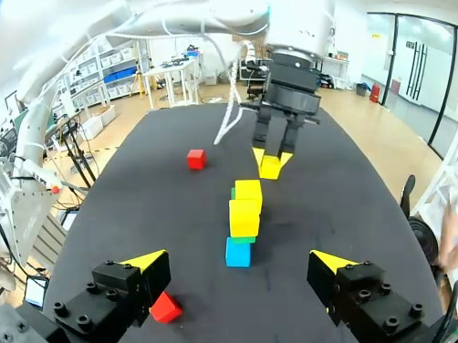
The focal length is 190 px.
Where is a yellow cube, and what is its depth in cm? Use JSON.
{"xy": [249, 190], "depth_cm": 22.1}
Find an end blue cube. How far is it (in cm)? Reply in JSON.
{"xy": [236, 251], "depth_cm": 22.9}
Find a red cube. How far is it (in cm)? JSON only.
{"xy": [165, 310], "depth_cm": 16.7}
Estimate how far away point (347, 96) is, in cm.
334.3
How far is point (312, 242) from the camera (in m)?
0.267
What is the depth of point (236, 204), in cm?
20.5
